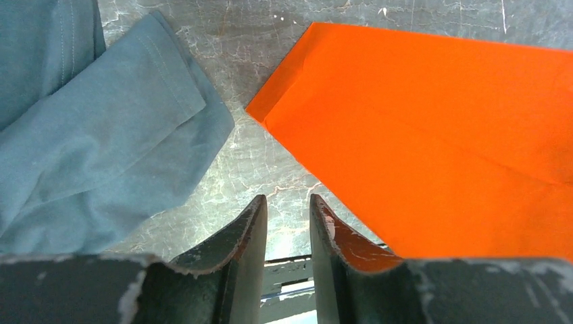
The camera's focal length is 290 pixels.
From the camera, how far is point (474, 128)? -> 12.9 centimetres
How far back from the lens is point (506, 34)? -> 43.0 centimetres
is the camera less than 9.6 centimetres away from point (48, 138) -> No
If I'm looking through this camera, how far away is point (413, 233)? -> 12.5 centimetres
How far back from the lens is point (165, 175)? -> 26.3 centimetres
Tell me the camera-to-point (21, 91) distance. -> 20.2 centimetres
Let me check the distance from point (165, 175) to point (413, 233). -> 21.7 centimetres
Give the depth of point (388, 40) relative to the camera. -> 19.7 centimetres
